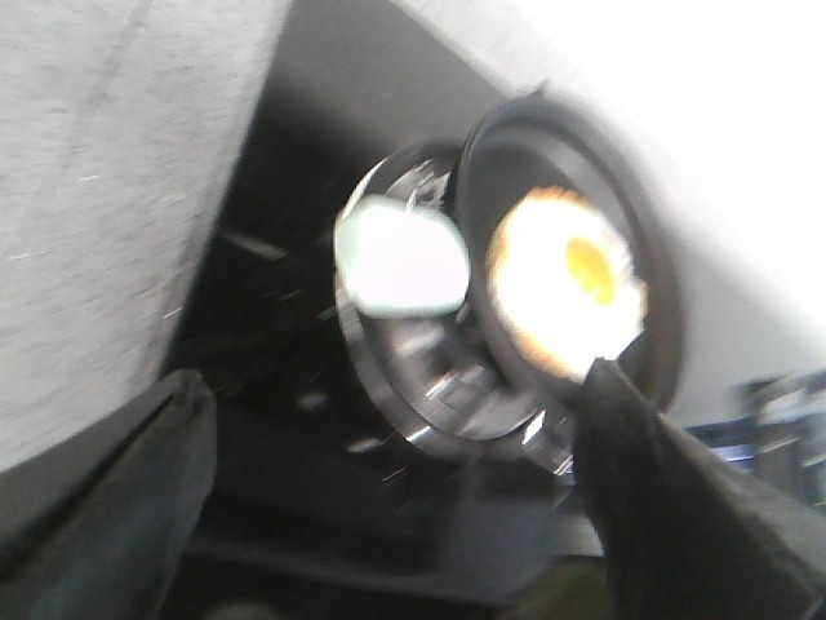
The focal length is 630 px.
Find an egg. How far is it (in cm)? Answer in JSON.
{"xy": [565, 291], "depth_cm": 30.7}
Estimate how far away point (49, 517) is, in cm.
6.6
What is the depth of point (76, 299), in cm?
23.5
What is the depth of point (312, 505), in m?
0.268
